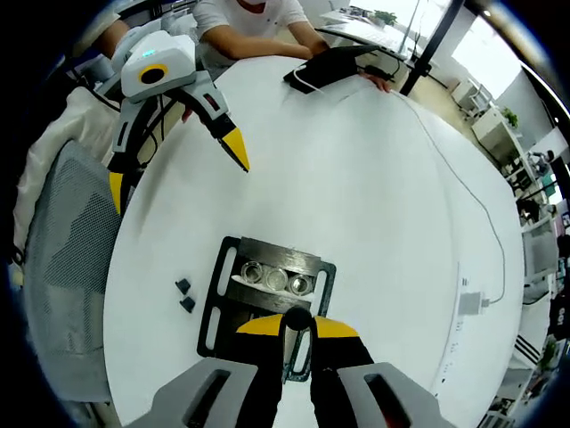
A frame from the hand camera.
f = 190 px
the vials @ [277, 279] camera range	16.0 cm
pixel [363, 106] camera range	32.2 cm
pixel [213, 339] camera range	17.6 cm
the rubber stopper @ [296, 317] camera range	11.5 cm
